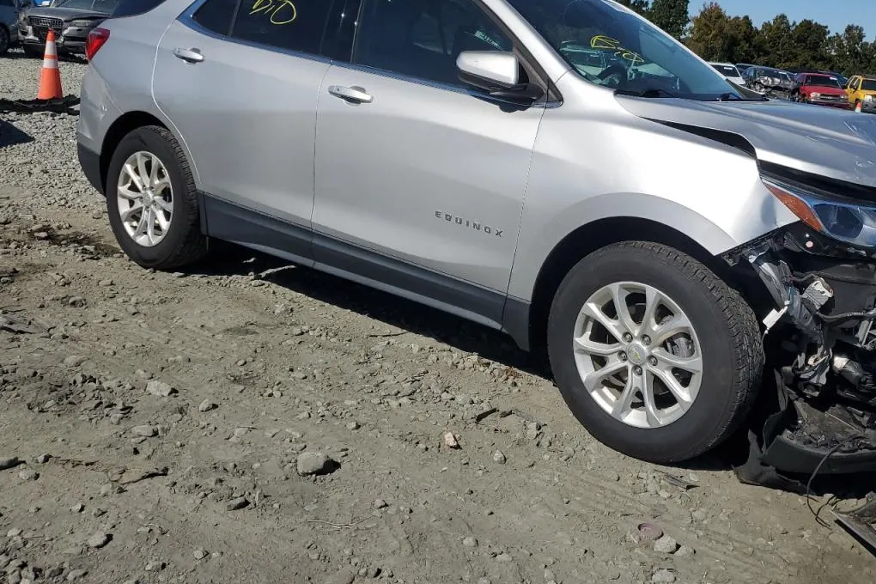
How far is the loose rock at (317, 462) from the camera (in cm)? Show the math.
Endpoints: (295, 464), (339, 464)
Actual span ~ 15.9 cm
Span in pixels = 339 - 295 = 44 px
Focal length ~ 880 px
Distance from the camera = focal length * actual span / span in pixels = 880 * 15.9 / 44 = 318.0 cm
